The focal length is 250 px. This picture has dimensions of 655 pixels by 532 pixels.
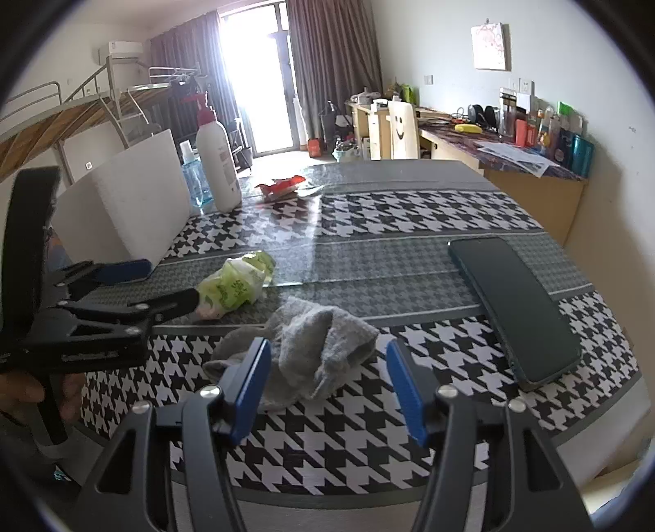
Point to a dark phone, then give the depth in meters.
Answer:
[516, 303], 0.159 meters

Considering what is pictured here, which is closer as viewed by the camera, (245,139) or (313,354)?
(313,354)

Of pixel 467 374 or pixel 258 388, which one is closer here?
pixel 258 388

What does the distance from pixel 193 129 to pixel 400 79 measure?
2.932 meters

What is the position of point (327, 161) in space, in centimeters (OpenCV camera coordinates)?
(-0.4, -143.4, 282.1)

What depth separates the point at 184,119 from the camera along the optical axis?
274.2 cm

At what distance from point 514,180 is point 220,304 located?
680 mm

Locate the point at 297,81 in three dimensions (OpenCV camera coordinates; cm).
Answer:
(-42.0, -271.7, 264.1)

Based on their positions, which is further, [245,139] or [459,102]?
[245,139]

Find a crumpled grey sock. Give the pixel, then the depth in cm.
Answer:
(311, 348), 14.6 cm

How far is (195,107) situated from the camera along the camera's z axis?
263.8cm

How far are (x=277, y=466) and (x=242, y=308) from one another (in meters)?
0.133

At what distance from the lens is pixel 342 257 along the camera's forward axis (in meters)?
0.244

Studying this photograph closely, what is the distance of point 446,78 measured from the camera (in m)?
1.202

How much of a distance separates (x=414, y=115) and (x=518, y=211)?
69.7 cm

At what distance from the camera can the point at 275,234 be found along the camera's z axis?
0.291m

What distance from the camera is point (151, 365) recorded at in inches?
6.61

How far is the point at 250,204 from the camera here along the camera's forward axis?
0.369 metres

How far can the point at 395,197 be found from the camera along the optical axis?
0.330m
